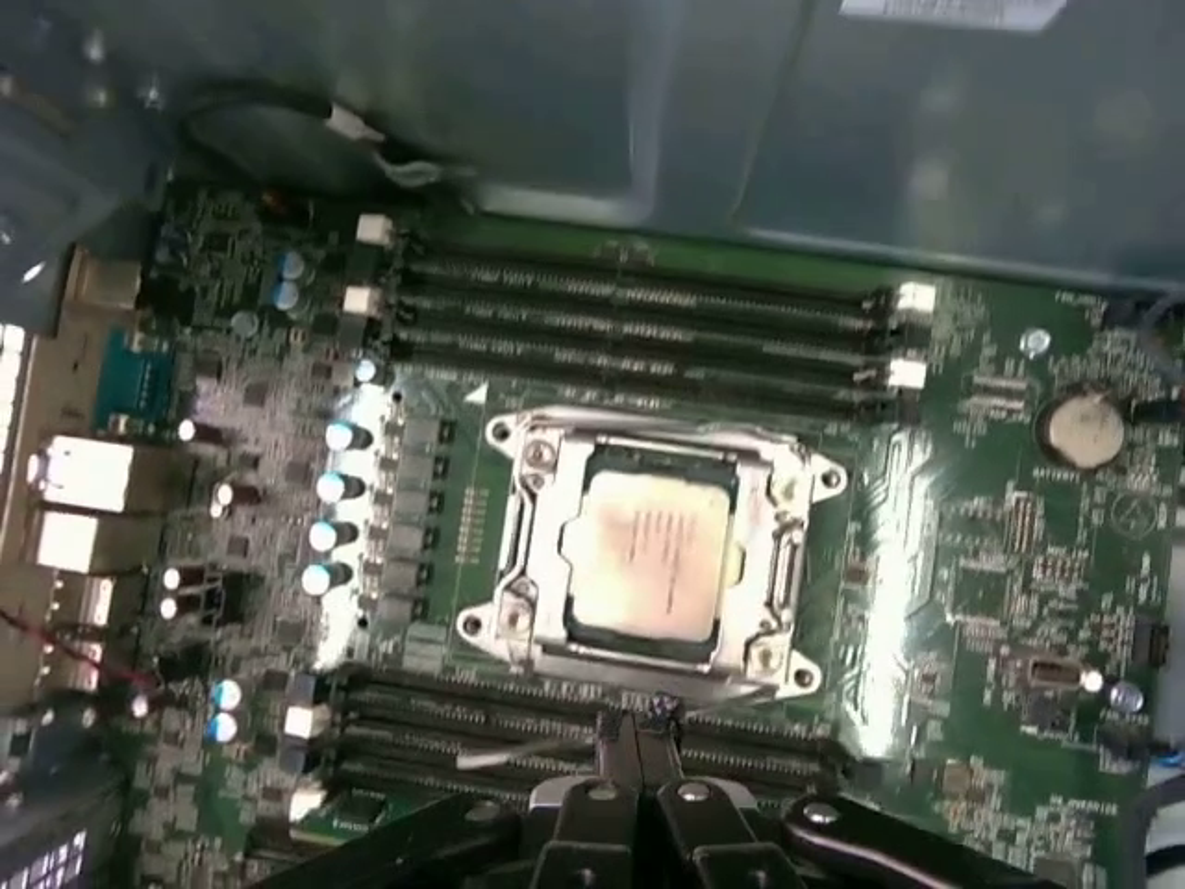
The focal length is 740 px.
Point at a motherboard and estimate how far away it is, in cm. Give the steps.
Pixel: (532, 473)
Edges: (163, 535), (1169, 537)
Size in the image = sqrt((1169 - 163)**2 + (537 - 535)**2) = 1006 px
Actual size ~ 29.1 cm
Depth = focal length * actual size / size in the image = 740 * 29.1 / 1006 = 21.4 cm
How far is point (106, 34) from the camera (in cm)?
14.8
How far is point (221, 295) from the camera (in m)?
0.222
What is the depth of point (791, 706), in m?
0.206
